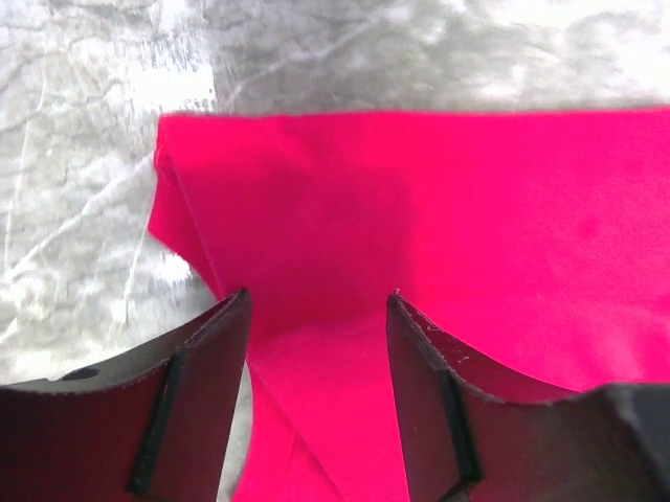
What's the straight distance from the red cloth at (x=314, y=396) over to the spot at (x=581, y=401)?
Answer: 0.155m
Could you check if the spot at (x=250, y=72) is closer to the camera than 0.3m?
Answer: yep
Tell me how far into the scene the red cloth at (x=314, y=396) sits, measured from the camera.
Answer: 0.182m
